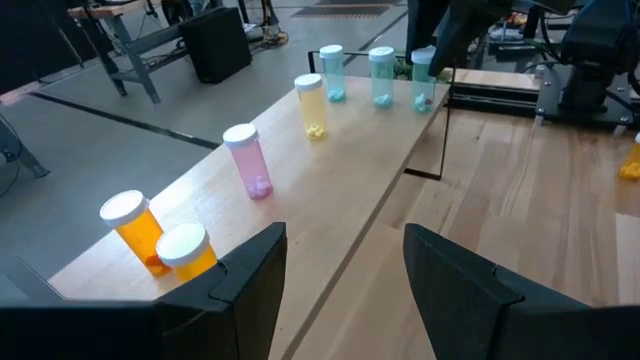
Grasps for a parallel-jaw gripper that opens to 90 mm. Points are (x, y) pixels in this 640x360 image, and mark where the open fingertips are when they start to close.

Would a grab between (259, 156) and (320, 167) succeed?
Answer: No

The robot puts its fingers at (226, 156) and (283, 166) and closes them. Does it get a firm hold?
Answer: Yes

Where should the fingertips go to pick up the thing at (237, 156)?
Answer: [[222, 173], [277, 155]]

